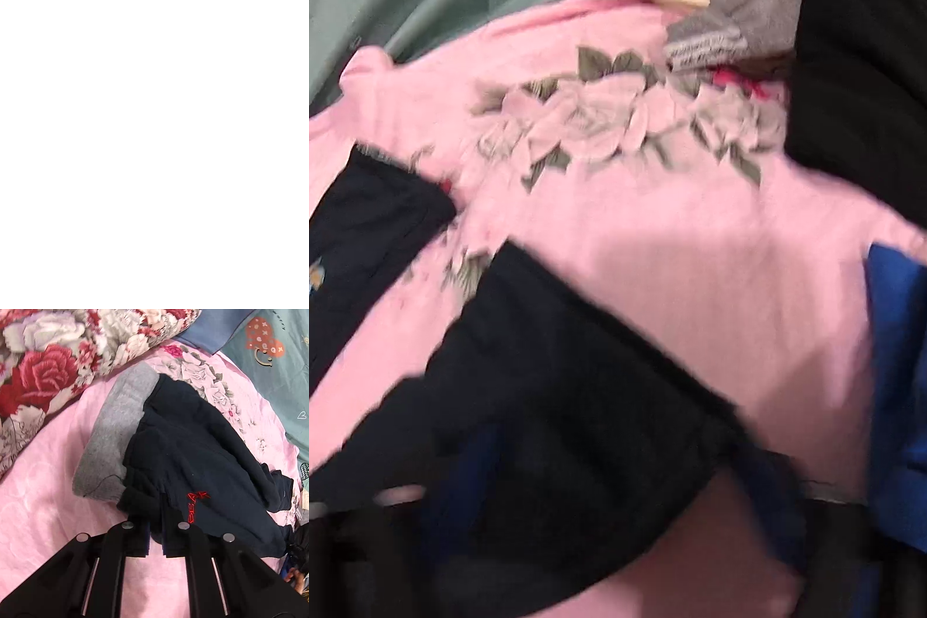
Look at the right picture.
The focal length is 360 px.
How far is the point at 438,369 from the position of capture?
0.445ft

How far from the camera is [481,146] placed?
210 mm

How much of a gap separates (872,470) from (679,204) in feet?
0.462

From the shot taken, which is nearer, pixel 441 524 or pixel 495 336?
pixel 441 524

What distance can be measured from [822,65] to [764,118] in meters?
0.060

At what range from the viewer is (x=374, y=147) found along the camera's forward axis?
0.698 ft

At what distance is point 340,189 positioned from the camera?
188 millimetres

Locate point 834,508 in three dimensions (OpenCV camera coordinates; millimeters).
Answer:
(49, 44, 60)

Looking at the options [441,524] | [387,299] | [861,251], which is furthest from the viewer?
[387,299]

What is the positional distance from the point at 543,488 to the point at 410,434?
5.9 centimetres

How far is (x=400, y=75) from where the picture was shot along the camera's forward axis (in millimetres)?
214

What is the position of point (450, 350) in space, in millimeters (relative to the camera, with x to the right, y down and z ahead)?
(-71, 17, 140)

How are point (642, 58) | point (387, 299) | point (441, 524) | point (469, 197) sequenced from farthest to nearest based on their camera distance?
1. point (642, 58)
2. point (469, 197)
3. point (387, 299)
4. point (441, 524)

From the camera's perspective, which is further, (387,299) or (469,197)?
(469,197)

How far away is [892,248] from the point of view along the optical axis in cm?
12.6

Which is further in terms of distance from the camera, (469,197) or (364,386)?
(469,197)

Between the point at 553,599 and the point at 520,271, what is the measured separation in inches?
5.14

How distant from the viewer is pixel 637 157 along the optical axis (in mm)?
183

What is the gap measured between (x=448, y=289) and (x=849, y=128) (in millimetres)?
237

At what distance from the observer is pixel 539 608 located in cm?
8.9

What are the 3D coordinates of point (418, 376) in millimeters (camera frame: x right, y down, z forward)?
(-87, 28, 136)

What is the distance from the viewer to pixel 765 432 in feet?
0.370

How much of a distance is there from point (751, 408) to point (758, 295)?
46 millimetres
